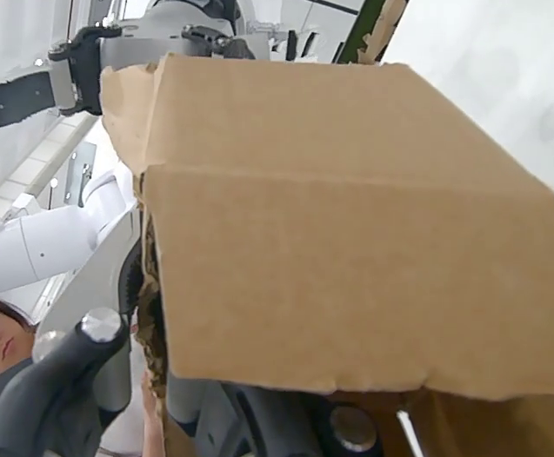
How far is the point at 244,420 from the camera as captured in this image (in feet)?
0.23

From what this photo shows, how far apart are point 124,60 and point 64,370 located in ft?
0.59

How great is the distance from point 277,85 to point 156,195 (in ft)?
0.19

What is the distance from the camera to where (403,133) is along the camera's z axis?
0.318 ft

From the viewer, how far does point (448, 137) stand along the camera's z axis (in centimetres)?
9.8

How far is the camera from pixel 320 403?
0.254ft

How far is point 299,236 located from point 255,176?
0.044ft

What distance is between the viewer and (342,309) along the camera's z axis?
6.6 centimetres

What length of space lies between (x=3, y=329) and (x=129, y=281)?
2.696 ft

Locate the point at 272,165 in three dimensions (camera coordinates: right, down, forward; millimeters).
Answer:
(-1, -12, 78)

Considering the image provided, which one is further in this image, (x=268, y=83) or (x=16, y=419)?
(x=268, y=83)

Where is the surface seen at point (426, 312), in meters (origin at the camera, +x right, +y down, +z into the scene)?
(0.021, 0.012, 0.068)

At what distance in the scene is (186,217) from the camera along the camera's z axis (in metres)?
0.07

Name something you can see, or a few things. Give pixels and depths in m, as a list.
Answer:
- carton (347, 237): 0.071 m

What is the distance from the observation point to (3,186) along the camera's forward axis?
4894 millimetres

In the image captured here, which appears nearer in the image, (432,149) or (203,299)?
(203,299)

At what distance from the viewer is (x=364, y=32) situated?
42.44 inches

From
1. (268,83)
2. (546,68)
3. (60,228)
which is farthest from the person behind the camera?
(60,228)
